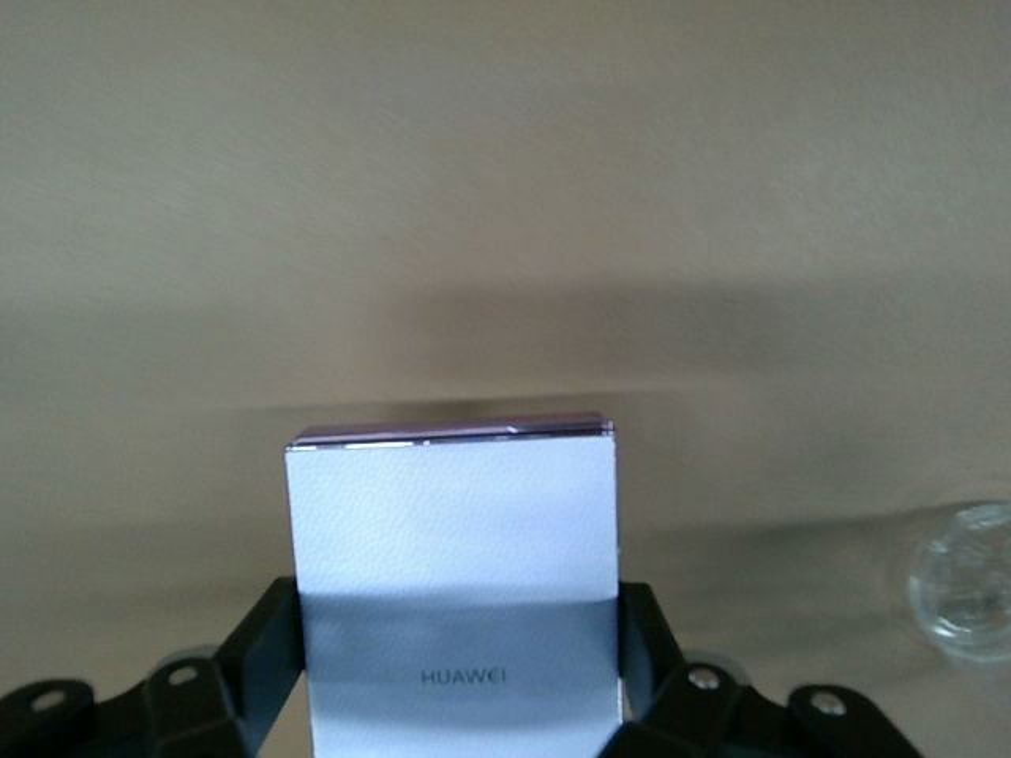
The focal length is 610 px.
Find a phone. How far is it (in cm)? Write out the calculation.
Pixel: (458, 544)
Edges: (300, 592), (616, 584)
Apparent size = √((616 - 300)² + (592 - 584)²) = 316 px
Actual size ≈ 7.0 cm
Distance from the camera = focal length · actual size / apparent size = 610 · 7.0 / 316 = 13.5 cm
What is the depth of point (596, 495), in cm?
13.3
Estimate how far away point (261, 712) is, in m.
0.124
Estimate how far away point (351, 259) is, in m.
0.193
